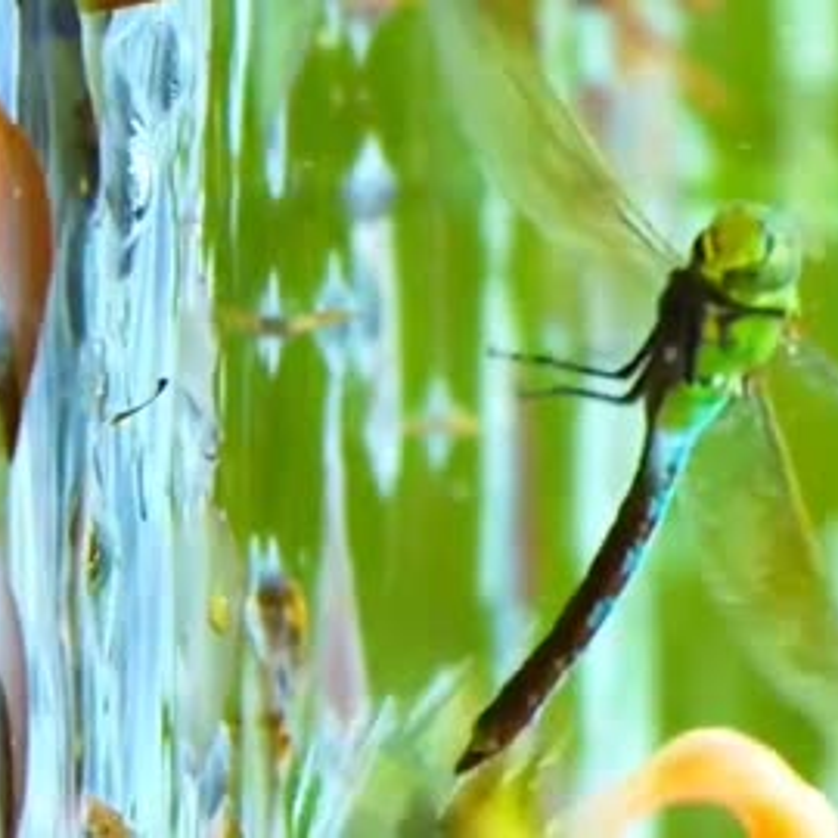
Measured along its longest side, the green dragonfly body at [678, 411] is about 7.0 centimeters.
